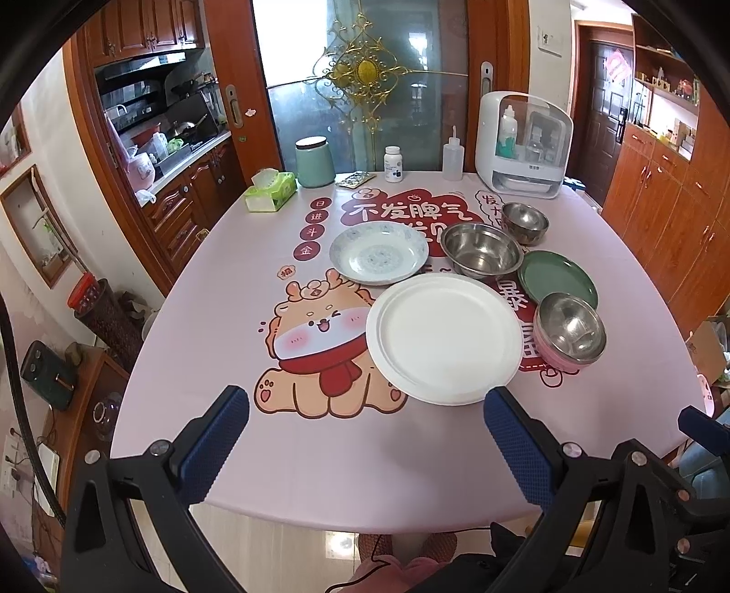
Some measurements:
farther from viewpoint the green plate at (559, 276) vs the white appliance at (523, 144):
The white appliance.
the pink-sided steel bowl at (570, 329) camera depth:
33.1cm.
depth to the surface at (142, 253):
104.9cm.
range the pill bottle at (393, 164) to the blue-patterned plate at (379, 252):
34.5cm.
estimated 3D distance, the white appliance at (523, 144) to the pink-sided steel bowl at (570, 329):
55.1cm.
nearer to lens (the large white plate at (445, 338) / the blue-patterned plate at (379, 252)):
The large white plate.
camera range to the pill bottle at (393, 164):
69.7cm.
